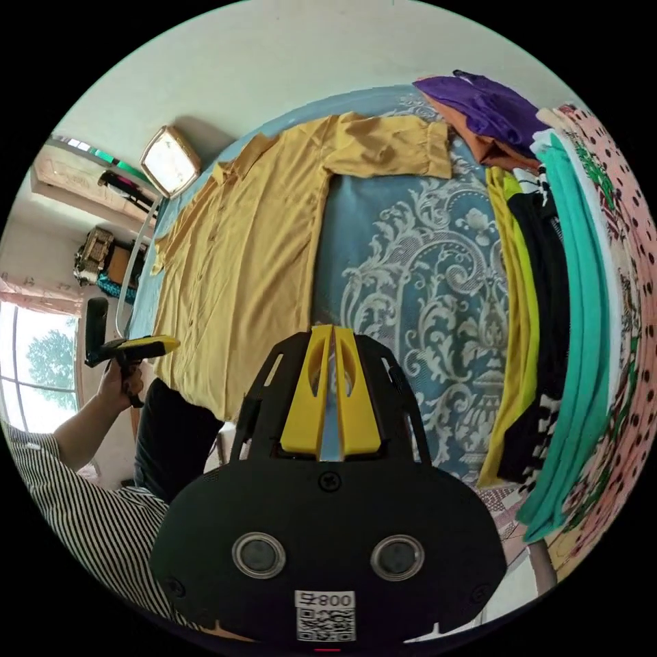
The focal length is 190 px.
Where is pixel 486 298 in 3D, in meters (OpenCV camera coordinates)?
(0.193, -0.043, 0.183)

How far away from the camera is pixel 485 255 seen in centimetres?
18.5

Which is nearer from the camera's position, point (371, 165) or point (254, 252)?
point (371, 165)

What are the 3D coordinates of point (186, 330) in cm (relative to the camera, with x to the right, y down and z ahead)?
(-37.0, -0.9, 42.5)

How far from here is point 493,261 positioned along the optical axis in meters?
0.18

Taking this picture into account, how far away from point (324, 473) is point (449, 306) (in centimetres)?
22.3

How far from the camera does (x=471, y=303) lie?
0.627 ft

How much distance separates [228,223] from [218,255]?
9.6 centimetres

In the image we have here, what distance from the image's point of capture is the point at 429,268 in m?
0.22

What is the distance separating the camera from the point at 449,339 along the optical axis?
19.6 cm

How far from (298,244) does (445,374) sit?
29.0 cm

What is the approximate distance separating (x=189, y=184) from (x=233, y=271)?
0.93 m

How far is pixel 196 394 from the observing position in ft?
1.21

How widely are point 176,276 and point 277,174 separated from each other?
1.491 ft

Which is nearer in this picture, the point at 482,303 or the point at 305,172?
the point at 482,303

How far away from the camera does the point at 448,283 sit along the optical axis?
0.20 meters

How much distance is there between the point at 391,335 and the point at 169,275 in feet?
2.49

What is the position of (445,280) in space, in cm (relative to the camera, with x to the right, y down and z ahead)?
(14.5, -6.5, 20.6)

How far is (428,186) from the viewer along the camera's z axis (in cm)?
22.0

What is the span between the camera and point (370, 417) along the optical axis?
6.8cm

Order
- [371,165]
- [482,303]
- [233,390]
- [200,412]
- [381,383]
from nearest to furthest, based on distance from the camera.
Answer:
1. [381,383]
2. [482,303]
3. [371,165]
4. [233,390]
5. [200,412]

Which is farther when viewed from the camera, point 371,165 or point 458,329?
point 371,165

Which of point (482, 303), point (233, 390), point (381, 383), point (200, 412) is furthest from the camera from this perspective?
point (200, 412)
